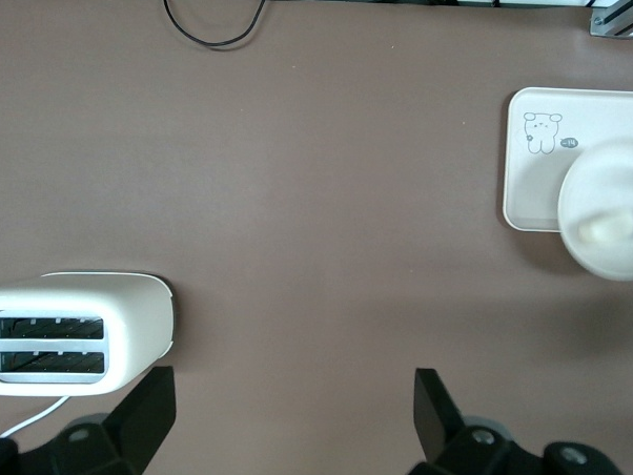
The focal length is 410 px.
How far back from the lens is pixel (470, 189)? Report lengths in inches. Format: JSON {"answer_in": 25.0}
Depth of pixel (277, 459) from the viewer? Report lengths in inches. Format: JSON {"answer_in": 25.7}
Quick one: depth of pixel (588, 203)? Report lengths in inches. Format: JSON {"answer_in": 24.7}
